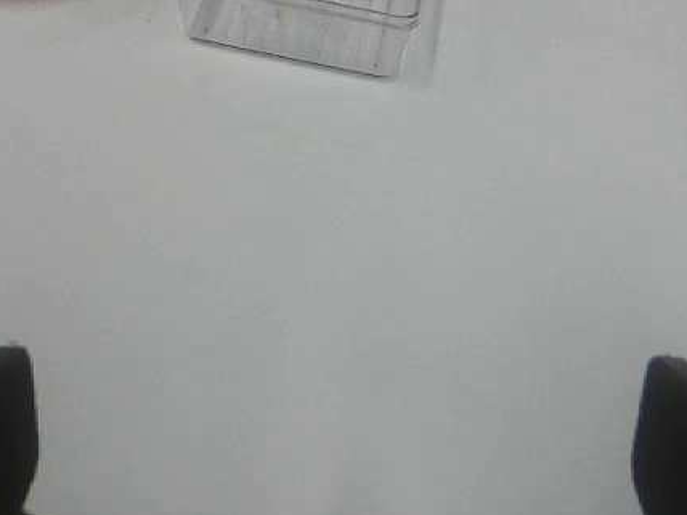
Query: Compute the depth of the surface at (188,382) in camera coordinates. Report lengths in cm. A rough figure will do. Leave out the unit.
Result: 34
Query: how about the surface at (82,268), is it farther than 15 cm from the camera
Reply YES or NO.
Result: YES
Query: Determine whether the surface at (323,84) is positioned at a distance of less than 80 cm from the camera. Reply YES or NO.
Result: YES
